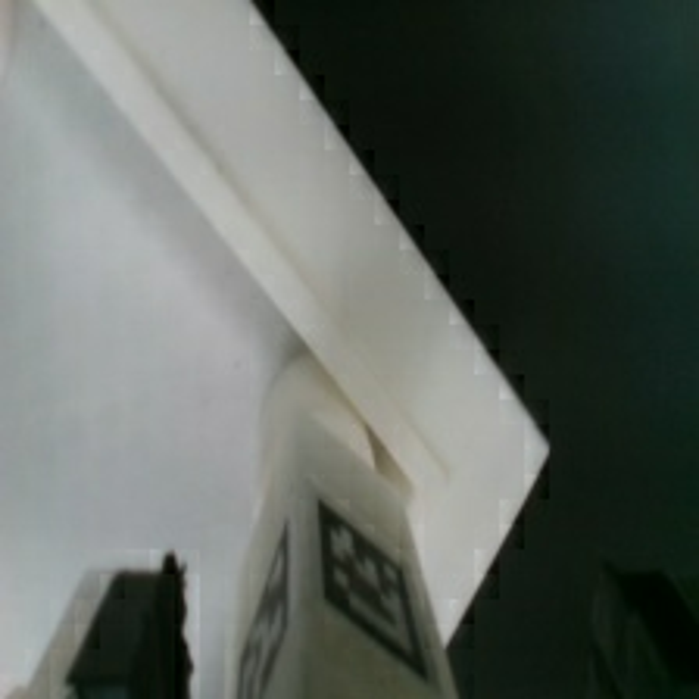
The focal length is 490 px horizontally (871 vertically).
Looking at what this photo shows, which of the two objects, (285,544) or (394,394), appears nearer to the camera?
(285,544)

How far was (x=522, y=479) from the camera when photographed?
138mm

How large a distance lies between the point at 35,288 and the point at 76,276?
1.1cm

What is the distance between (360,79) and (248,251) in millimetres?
46

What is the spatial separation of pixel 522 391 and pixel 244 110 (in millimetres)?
105

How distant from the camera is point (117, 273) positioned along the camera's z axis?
13.9cm

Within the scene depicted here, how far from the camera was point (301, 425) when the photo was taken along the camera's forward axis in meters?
0.12

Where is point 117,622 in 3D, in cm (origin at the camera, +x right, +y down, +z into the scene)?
(-3.5, 2.3, 7.3)

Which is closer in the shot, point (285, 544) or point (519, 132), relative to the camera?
point (285, 544)

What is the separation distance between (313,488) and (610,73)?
11.7 centimetres

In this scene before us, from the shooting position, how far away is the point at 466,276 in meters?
0.15

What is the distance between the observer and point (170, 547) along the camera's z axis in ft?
0.52

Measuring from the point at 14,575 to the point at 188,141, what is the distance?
10.2 cm

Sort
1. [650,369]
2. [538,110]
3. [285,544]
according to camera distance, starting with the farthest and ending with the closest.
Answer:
[650,369] → [538,110] → [285,544]

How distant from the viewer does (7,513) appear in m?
0.15

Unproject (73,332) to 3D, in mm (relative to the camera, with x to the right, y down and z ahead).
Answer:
(-80, -2, 141)

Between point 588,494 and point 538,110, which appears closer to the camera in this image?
point 538,110

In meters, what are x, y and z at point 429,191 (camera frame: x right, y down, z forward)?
(0.022, -0.026, 0.149)

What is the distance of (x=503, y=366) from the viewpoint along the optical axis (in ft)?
0.54

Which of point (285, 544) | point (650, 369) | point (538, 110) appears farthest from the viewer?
point (650, 369)

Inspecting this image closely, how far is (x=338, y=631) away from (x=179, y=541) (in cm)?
9.7

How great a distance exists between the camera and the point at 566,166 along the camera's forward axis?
15.4 centimetres

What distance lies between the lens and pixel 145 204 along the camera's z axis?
13.7cm
